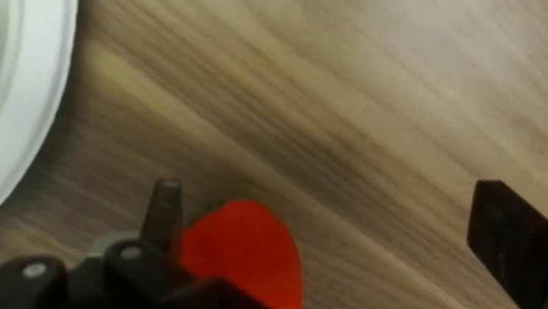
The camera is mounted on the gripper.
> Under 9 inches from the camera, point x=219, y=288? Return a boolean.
true
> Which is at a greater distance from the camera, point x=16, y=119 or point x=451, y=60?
point x=451, y=60
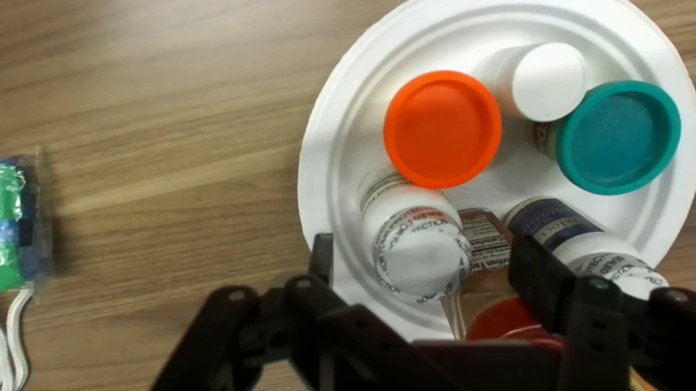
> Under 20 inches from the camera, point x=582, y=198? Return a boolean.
true
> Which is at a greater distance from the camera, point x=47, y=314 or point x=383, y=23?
point x=47, y=314
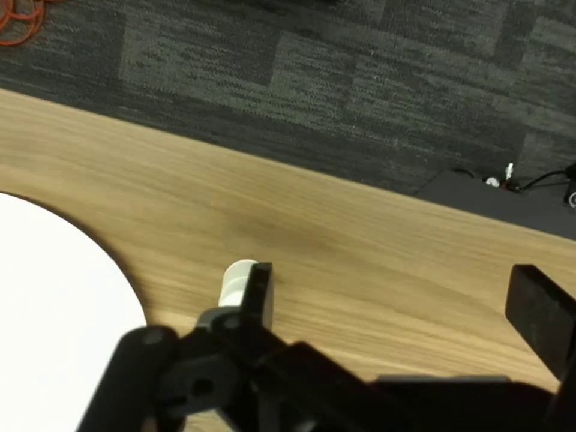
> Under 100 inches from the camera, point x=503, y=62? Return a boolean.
true
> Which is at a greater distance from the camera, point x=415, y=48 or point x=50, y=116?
point x=415, y=48
